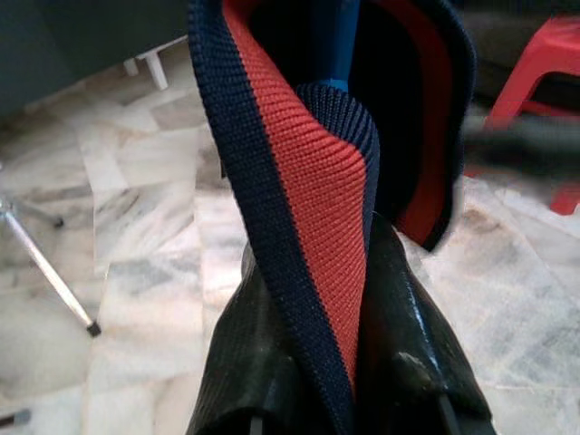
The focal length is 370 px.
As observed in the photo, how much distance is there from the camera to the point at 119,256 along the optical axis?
42.13 inches

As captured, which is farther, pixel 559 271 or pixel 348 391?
pixel 559 271

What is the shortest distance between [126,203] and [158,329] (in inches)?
19.44

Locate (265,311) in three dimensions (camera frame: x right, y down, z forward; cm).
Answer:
(-0.4, 1.5, 5.9)

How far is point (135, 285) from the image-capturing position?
1004mm

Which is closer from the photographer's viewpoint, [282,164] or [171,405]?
[282,164]

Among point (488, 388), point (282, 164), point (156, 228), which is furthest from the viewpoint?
point (156, 228)

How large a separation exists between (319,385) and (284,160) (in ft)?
0.111

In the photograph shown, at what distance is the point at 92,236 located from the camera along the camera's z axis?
3.704 ft

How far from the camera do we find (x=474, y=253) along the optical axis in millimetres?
1024

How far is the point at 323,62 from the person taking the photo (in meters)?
0.071

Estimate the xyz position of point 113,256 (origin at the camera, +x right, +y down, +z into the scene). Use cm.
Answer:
(-52.8, 11.0, 107.4)

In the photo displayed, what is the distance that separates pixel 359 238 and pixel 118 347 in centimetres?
99.1

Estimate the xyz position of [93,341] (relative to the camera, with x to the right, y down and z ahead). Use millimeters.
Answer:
(-495, 304, 905)

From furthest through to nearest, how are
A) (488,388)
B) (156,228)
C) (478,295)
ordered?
(156,228), (478,295), (488,388)

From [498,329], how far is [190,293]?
2.561 ft

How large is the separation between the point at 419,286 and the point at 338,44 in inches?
1.86

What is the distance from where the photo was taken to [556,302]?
92.1 centimetres

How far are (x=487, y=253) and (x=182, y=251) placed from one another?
0.867 metres

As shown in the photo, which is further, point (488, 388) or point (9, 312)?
point (9, 312)

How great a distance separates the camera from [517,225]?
3.545ft

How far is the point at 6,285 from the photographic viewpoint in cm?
102.4

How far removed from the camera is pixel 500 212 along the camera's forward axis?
1.114m
